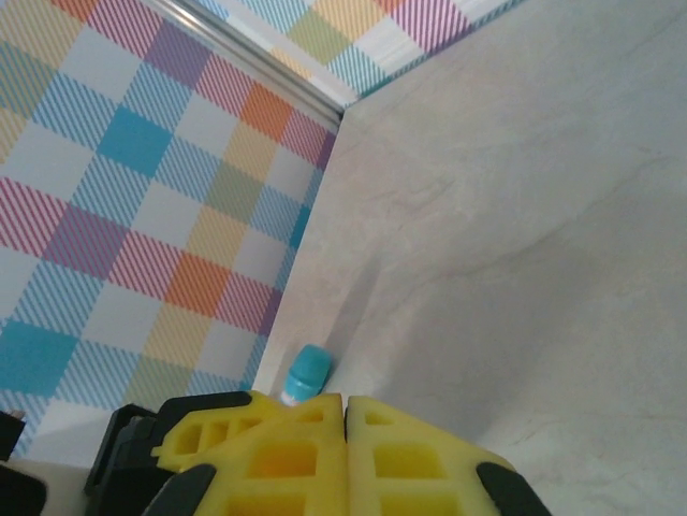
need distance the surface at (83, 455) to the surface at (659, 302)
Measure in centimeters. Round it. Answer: It's about 70 cm.
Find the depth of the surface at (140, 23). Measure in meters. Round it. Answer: I'd say 0.68 m.
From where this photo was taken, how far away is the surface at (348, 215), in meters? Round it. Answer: Around 0.64 m.
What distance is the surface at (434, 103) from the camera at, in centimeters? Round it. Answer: Roughly 57 cm from the viewpoint.
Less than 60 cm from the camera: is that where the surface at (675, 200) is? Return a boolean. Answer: true
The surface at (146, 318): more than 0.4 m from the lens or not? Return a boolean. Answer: true
